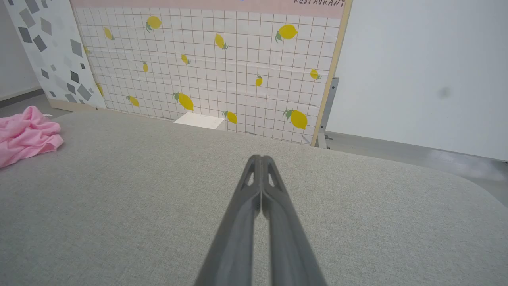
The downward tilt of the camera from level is 32°.
